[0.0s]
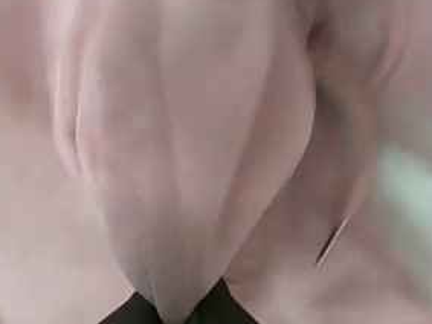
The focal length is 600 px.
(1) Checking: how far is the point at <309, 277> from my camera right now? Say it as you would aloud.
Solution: two hundred twenty-four millimetres
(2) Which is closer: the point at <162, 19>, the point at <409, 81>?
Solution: the point at <162, 19>
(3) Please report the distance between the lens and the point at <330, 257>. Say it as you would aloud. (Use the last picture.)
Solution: two hundred twenty millimetres
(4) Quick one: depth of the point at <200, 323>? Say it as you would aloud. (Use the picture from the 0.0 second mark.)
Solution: ninety-three millimetres
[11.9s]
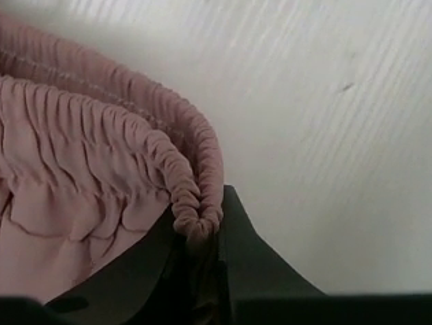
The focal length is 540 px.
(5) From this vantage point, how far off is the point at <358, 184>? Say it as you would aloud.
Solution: two hundred thirty millimetres
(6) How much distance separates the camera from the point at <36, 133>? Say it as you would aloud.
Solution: one hundred eighty-two millimetres
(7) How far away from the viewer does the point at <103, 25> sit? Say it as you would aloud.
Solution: two hundred ten millimetres
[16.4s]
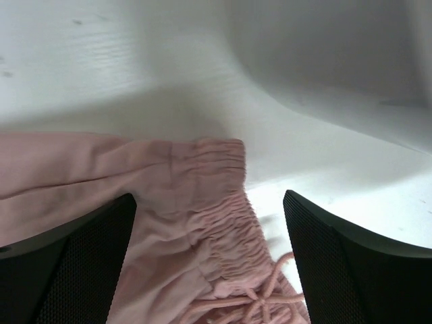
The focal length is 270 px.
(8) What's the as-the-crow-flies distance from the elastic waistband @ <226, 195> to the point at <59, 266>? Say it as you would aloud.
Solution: one hundred six millimetres
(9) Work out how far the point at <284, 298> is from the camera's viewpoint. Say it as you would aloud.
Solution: one hundred ninety-five millimetres
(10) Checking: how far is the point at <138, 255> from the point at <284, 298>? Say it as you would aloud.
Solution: one hundred thirteen millimetres
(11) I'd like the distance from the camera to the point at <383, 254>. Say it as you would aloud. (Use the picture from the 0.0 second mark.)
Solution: two hundred eleven millimetres
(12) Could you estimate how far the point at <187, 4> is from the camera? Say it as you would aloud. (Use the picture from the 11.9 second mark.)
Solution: two hundred eight millimetres
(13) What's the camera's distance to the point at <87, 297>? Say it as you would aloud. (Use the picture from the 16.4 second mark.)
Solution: ninety-five millimetres
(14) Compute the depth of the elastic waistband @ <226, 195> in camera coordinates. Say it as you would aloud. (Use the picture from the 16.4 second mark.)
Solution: one hundred sixty-nine millimetres
